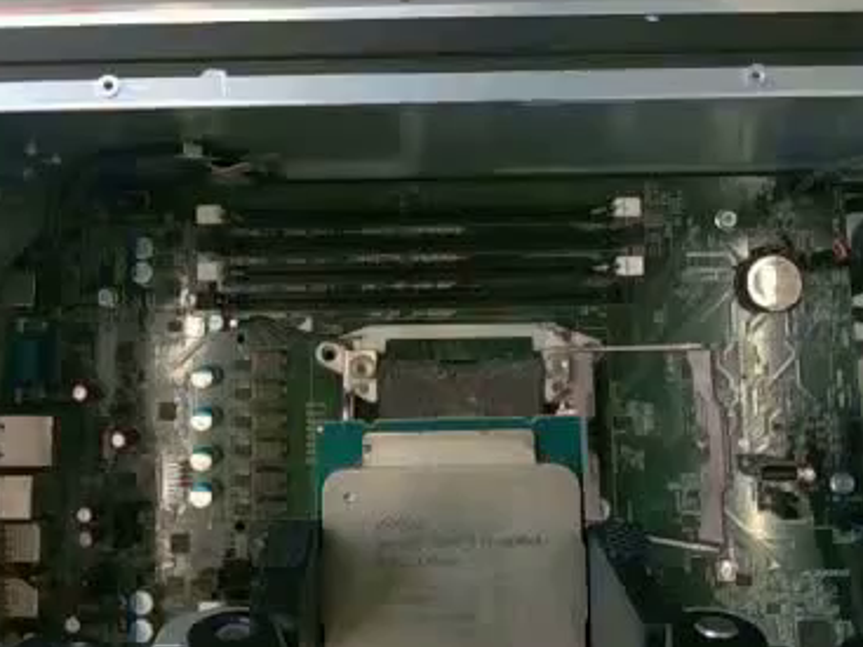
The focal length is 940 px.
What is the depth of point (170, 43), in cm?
20.0
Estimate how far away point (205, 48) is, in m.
0.20
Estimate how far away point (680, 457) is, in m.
0.33
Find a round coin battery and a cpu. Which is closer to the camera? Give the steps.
Round coin battery: at (777, 276), depth ≈ 33.4 cm
Cpu: at (452, 582), depth ≈ 15.2 cm
Compare the depths: 15.2 < 33.4
Closer to the camera: cpu
